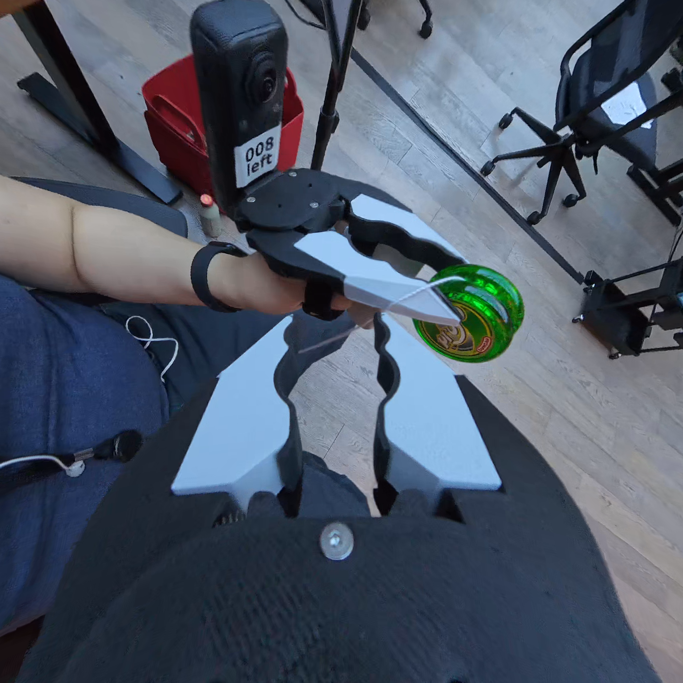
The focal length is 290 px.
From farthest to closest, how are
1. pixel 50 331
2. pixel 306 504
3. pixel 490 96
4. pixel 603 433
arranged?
pixel 490 96 → pixel 603 433 → pixel 306 504 → pixel 50 331

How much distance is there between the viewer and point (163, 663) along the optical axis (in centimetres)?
3.8

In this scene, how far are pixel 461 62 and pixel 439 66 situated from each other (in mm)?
178

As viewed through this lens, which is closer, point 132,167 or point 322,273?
point 322,273

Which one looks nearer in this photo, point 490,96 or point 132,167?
point 132,167

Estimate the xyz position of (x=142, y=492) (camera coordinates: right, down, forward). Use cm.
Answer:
(-4.3, 3.2, 6.1)

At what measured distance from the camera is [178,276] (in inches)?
10.70

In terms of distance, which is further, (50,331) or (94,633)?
(50,331)

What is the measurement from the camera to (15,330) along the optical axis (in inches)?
9.13

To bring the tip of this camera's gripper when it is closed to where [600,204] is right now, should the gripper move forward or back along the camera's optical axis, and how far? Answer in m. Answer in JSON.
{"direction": "forward", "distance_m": 1.708}

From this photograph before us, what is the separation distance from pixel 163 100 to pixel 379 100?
3.517 feet

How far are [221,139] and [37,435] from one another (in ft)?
0.892

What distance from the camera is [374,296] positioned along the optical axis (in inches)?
6.10

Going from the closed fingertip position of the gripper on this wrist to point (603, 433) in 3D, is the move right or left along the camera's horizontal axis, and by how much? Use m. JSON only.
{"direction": "right", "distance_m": 1.413}

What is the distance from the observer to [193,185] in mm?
1032

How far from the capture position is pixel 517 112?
63.07 inches

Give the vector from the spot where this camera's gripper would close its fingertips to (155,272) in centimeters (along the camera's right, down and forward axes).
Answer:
(-17.8, -5.3, 12.3)

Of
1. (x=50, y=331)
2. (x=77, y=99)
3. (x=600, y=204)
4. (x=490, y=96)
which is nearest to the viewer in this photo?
(x=50, y=331)

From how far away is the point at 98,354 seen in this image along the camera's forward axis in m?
0.303

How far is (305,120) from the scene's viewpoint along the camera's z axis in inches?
50.65

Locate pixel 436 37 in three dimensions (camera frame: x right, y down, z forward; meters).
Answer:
(0.542, -1.734, 1.633)

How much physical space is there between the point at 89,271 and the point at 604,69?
186.6cm

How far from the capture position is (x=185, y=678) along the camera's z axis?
37 mm

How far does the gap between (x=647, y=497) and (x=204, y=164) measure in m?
2.615

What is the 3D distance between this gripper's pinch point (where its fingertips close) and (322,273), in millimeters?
26

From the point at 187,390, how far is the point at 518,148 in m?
2.185

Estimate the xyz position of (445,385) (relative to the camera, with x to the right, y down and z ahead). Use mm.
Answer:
(33, 14, 90)
